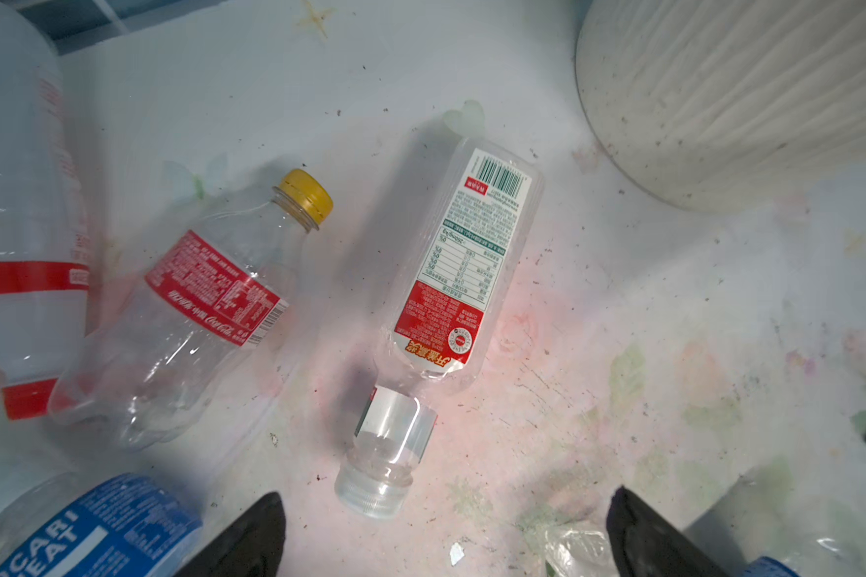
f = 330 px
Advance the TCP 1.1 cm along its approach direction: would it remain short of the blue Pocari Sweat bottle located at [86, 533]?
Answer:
yes
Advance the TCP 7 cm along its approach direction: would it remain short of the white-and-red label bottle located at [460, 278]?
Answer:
yes
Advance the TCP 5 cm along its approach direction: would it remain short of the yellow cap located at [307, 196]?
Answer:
yes
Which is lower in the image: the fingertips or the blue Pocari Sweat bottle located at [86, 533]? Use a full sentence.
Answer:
The blue Pocari Sweat bottle located at [86, 533] is lower in the image.
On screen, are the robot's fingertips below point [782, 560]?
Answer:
No.
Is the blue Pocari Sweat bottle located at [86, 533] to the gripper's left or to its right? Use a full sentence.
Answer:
To bring the tool in line with the blue Pocari Sweat bottle located at [86, 533], nudge it left.
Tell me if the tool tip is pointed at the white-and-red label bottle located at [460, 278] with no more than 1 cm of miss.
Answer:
no
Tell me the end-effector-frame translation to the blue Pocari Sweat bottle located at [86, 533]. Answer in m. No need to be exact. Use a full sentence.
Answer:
Using the gripper's own axes, the move from the fingertips to the blue Pocari Sweat bottle located at [86, 533] is 0.16 m to the left, 0.06 m down and 0.02 m forward.
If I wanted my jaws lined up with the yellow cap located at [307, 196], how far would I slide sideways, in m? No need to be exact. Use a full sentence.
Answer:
The lateral shift required before the jaws line up with the yellow cap located at [307, 196] is 0.08 m to the left.
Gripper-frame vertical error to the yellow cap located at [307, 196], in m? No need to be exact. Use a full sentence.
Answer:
The TCP, moving up or down in the tool frame to center on the yellow cap located at [307, 196], needs to go 0.06 m up.
